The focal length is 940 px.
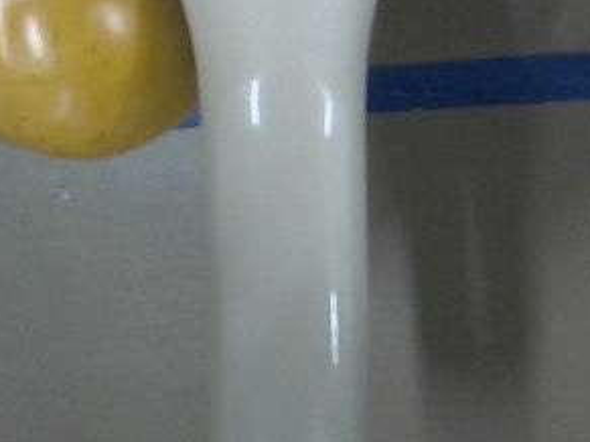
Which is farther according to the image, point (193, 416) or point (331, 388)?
point (193, 416)

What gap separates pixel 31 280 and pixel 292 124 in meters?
0.120

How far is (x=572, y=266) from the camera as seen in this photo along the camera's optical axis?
8.15 inches

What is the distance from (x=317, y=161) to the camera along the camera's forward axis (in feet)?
0.409

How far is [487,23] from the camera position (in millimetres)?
187

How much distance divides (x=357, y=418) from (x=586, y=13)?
96mm

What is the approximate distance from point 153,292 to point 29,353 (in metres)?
0.038

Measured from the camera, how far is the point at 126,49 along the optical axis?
0.443 ft

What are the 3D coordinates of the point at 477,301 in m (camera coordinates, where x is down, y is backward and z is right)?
(0.018, -0.213, 0.040)

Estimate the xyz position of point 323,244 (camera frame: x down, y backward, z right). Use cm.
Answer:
(0.3, -12.7, 0.4)

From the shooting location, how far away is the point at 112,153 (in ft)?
0.492

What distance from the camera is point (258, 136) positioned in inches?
4.87

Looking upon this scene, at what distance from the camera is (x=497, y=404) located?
0.733 ft

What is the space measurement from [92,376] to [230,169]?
0.122 meters

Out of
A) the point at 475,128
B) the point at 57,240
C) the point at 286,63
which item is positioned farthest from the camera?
the point at 57,240

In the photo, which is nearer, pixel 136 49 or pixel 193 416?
pixel 136 49

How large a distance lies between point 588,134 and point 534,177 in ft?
0.045

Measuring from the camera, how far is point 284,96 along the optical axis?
0.122 m

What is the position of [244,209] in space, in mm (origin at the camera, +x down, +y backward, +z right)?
(-2, -126, -7)

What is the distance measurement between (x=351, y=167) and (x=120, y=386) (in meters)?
0.126

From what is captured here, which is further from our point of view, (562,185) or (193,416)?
(193,416)

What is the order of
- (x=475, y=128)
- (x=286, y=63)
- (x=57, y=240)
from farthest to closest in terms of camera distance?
(x=57, y=240) > (x=475, y=128) > (x=286, y=63)

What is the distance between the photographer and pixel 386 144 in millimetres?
199
